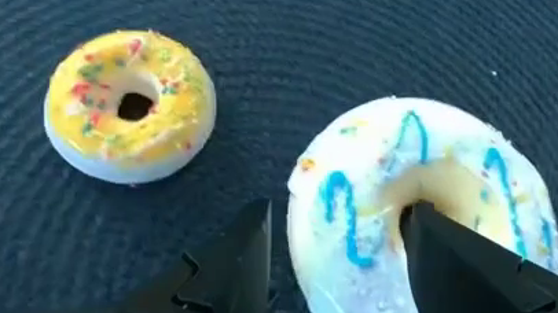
If the white donut seen at [404, 151] were pushed sideways toward the image's nearest edge, would it go left or right? -> Right
Turned upside down, would this picture show the tiny yellow-iced donut seen at [129, 107] on the gripper's right? -> Yes
If the white donut seen at [404, 151] were shoved sideways into the tiny yellow-iced donut seen at [129, 107], which side of the white donut seen at [404, 151] would take the hit, right or left, as the camera sees it? -> Left
